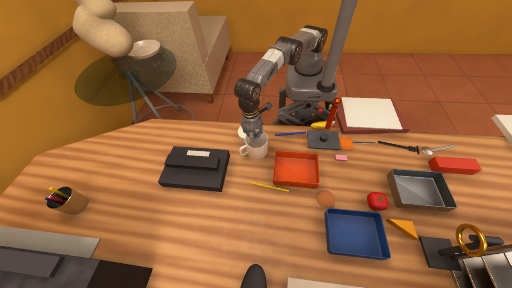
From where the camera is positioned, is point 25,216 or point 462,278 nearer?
point 462,278

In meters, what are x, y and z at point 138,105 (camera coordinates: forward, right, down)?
(2.187, -1.286, -0.422)

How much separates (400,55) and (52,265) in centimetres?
340.5

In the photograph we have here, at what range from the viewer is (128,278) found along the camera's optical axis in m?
0.557

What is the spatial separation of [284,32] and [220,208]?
2.461m

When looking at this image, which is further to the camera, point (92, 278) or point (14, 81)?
point (14, 81)

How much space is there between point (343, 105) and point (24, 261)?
1210 millimetres

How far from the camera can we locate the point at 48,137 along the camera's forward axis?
1352 mm

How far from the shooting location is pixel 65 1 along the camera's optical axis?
140.4cm

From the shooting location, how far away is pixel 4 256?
46.2 centimetres

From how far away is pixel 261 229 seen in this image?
72.4cm

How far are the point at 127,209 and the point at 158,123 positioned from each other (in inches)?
17.92

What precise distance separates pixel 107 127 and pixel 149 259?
158.7cm

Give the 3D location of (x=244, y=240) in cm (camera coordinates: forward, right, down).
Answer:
(70.6, -4.1, 34.1)

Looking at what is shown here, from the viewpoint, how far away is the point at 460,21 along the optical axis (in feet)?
7.263

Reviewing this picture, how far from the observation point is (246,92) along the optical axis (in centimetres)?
60.0

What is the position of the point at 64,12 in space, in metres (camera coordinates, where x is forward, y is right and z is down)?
(1.402, -1.344, -0.923)

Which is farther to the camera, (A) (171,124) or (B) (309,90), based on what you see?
(A) (171,124)

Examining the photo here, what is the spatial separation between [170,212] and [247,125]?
45.5 cm

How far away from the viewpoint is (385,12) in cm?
222.6

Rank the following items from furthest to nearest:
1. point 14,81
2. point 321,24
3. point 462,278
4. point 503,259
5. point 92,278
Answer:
point 321,24 > point 14,81 > point 462,278 > point 503,259 > point 92,278

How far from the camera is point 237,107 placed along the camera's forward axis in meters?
2.155

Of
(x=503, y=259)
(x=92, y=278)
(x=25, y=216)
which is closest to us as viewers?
(x=92, y=278)
